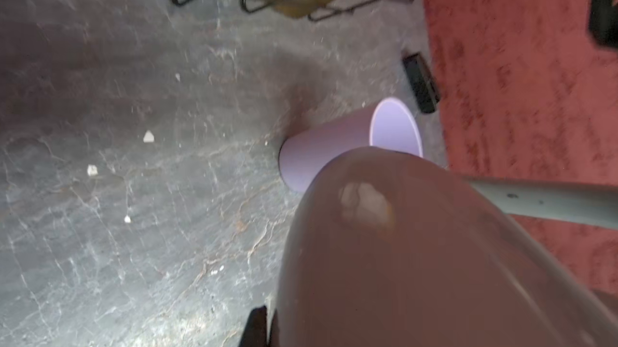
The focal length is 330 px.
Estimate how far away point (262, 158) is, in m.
0.35
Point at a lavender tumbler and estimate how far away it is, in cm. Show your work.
Pixel: (301, 150)
Opposite edges: (278, 164), (416, 123)
Size in the image = sqrt((416 - 278)^2 + (164 - 123)^2) = 144 px
Real size: about 14.5 cm
Distance from the camera = focal length * real size / size in the image = 330 * 14.5 / 144 = 33.2 cm
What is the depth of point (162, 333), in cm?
25.9
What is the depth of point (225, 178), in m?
0.32
